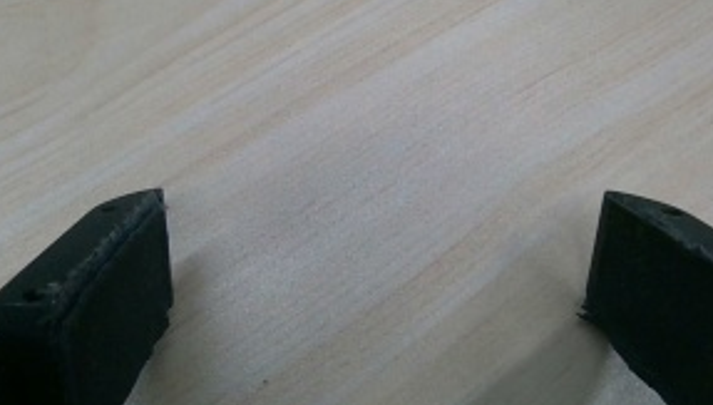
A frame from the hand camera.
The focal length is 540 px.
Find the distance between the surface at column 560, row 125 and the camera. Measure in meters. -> 0.126 m
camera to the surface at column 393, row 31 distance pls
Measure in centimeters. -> 13.7 cm
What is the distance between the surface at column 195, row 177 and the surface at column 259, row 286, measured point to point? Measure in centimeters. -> 2.9 cm
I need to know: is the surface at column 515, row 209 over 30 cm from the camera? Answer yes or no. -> no
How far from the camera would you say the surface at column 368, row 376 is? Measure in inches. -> 3.9 in
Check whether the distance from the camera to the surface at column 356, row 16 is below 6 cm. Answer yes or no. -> no
